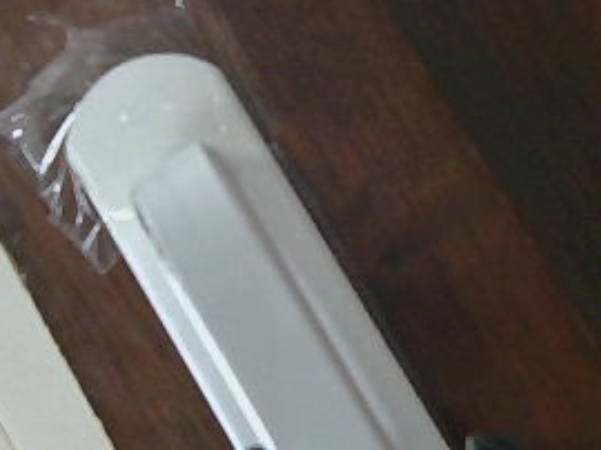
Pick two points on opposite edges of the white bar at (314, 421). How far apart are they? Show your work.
Real span ≈ 2.4 cm
Edges: (267, 449), (402, 370)
Apparent span = sqrt((402 - 267)^2 + (449 - 370)^2) = 156 px
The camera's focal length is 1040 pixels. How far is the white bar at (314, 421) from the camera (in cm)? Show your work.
Distance from the camera = focal length * real span / apparent span = 1040 * 2.4 / 156 = 16.0 cm
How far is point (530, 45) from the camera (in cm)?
24.8
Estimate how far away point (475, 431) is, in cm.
18.9
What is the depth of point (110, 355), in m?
0.188
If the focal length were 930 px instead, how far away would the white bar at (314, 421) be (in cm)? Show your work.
Distance from the camera = focal length * real span / apparent span = 930 * 2.4 / 156 = 14.3 cm
